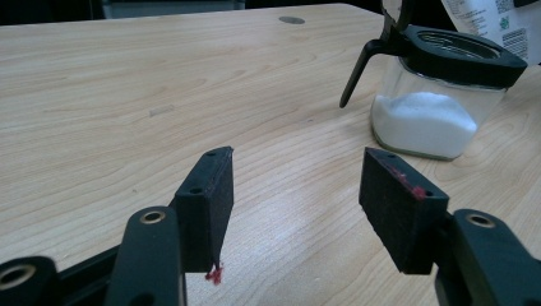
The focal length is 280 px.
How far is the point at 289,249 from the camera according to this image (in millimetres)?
151

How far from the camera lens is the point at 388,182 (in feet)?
0.271

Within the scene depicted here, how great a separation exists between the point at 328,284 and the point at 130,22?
0.445 meters

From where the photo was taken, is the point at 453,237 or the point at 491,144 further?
the point at 491,144

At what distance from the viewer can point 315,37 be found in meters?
0.444

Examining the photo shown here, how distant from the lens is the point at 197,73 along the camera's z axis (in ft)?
0.990

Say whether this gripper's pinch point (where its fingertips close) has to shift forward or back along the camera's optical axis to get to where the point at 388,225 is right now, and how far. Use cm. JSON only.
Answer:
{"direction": "back", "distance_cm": 3.0}

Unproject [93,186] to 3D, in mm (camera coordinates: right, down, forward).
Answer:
(-109, 21, 169)

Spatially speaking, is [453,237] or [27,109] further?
[27,109]

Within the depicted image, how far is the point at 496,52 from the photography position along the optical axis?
0.197 m

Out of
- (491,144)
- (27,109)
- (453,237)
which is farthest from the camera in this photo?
(491,144)

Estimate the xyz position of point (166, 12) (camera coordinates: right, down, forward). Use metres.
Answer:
(-0.563, -0.762, 1.484)

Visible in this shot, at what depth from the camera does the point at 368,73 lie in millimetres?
353

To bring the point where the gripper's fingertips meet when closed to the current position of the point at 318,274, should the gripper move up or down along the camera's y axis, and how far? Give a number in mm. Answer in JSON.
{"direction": "down", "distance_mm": 55}

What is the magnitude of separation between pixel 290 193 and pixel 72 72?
25.5 centimetres

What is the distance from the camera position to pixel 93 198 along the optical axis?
16.3 centimetres

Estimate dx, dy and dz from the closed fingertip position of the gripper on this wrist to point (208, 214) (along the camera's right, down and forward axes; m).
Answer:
(-0.026, 0.008, -0.042)

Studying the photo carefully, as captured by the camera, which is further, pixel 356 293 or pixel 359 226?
pixel 359 226

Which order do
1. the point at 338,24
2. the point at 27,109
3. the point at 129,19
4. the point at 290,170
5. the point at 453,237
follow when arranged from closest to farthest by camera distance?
the point at 453,237
the point at 290,170
the point at 27,109
the point at 129,19
the point at 338,24

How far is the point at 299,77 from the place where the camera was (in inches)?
12.68

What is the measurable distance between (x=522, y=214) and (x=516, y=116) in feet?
0.561

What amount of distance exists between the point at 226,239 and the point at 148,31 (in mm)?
353

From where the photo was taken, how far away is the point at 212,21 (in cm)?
45.2

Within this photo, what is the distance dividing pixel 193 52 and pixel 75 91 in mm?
141

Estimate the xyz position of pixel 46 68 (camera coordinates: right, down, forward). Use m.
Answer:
(-0.225, -0.085, 0.276)

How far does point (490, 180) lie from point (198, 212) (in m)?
0.237

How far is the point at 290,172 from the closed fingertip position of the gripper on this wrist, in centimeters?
8.4
